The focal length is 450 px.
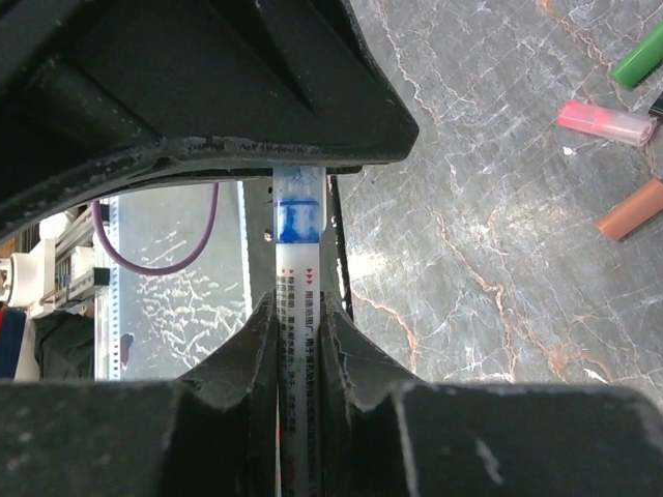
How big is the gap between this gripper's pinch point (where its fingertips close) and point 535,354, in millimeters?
152

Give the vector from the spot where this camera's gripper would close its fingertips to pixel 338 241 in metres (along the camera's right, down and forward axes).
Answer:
(0.015, -0.022, 0.197)

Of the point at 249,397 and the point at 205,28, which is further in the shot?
the point at 205,28

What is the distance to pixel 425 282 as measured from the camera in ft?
0.949

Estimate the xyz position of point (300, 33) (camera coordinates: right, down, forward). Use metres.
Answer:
(-0.007, -0.047, 0.098)

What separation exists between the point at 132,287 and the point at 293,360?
59.1cm

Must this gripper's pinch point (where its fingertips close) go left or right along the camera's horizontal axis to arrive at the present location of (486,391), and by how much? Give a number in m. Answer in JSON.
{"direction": "right", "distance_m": 0.022}

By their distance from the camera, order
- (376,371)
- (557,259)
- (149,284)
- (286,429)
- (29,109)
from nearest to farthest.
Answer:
(29,109)
(376,371)
(286,429)
(557,259)
(149,284)

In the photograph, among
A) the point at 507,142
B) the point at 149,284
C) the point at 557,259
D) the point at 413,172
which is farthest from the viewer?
the point at 149,284

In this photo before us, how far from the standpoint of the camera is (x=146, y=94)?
2.77 inches

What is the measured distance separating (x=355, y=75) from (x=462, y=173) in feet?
0.593

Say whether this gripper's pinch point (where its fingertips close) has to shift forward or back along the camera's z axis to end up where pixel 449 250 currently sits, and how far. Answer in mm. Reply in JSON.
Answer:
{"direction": "forward", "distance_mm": 129}

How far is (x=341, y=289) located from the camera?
341 millimetres

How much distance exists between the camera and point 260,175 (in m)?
0.116

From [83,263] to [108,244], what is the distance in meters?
0.463

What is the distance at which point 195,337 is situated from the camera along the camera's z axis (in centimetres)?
48.8

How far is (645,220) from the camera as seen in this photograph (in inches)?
8.10

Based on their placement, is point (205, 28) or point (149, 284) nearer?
point (205, 28)

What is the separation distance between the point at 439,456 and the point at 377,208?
0.294 metres

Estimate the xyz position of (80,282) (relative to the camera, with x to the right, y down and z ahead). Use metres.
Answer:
(-0.424, 0.057, 0.730)

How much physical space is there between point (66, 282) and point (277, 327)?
0.838m

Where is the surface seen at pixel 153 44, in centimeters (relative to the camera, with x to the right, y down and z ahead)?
(-3.0, -3.5, 7.5)

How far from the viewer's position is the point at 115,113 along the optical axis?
63 millimetres

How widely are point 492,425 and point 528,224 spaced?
0.234 meters

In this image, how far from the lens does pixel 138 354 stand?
23.43 inches

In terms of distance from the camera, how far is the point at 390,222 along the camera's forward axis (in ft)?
1.025
